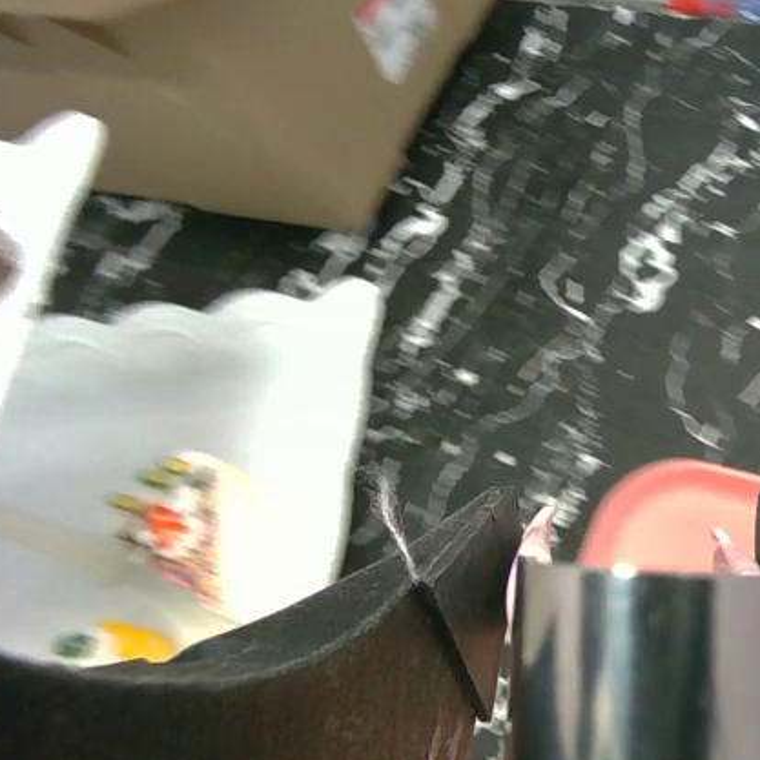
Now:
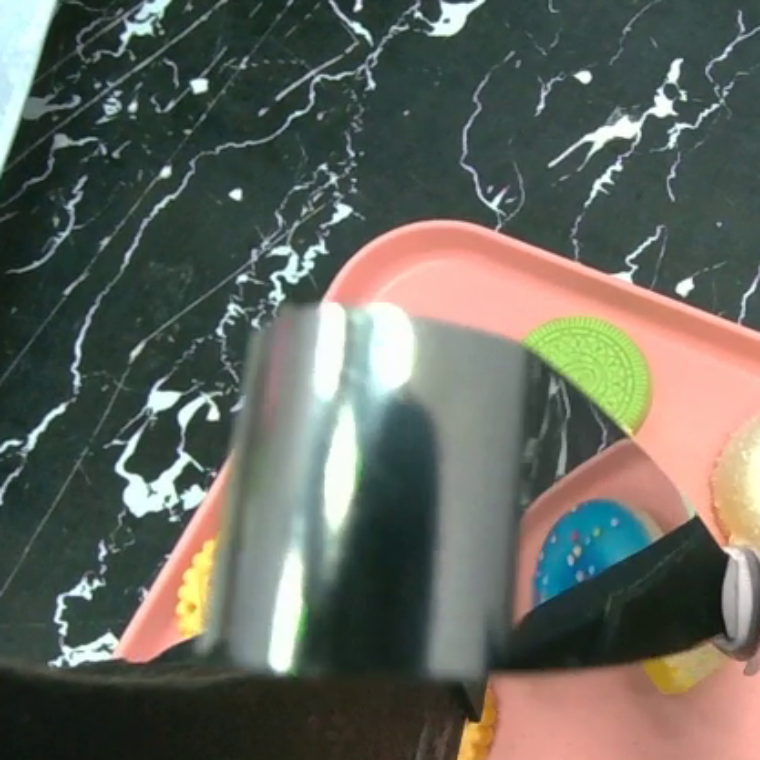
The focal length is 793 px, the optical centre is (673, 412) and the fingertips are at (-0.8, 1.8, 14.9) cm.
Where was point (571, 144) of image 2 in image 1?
[757, 381]
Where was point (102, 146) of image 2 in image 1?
[408, 437]
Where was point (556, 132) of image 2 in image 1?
[747, 373]
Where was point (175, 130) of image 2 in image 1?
[459, 415]
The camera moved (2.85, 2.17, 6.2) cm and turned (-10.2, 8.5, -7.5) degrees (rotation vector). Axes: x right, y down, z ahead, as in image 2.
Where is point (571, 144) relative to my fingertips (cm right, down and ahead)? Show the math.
Same point in image 1: (757, 381)
Lens distortion: small
Corrected for the turn = (757, 381) rotated by (10.2, -8.5, 7.5) degrees = (652, 242)
Disparity in y = 242 − 144 = 98 px
Pixels from centre = 242 − 412 = -170 px
Depth = (focal length × move down − pixels from centre × move ahead) / disparity = (793 × 2.17 − (-170) × 6.2) / 98 = (1720.81 − (-1054)) / 98 = 2774.81 / 98 = 28.3 cm
Right of the camera = (x − centre x) × depth / focal length = (571 − 673) × 28.3 / 793 = -3.6 cm
Down from the camera = (y − centre y) × depth / focal length = (144 − 412) × 28.3 / 793 = -9.6 cm
From the fingertips = (right, down, depth) − fingertips = (-3.6, -9.6, 28.3) − (-0.8, 1.8, 14.9) = (-2.8, -11.4, 13.4) cm
Would the fingertips close on that exact spot? no
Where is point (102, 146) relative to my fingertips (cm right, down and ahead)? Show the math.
Same point in image 1: (408, 437)
Lens distortion: small
Corrected for the turn = (408, 437) rotated by (10.2, -8.5, 7.5) degrees = (273, 246)
Disparity in x = 273 − 102 = 171 px
Pixels from centre = 273 − 673 = -400 px
Depth = (focal length × move right − pixels from centre × move ahead) / disparity = (793 × 2.85 − (-400) × 6.2) / 171 = (2260.05 − (-2480)) / 171 = 4740.05 / 171 = 27.7 cm
Right of the camera ≈ -20.2 cm
Down from the camera ≈ -9.4 cm
From the fingertips = (right, down, depth) − fingertips = (-20.2, -9.4, 27.7) − (-0.8, 1.8, 14.9) = (-19.4, -11.2, 12.8) cm
Would the fingertips close on that exact spot? no
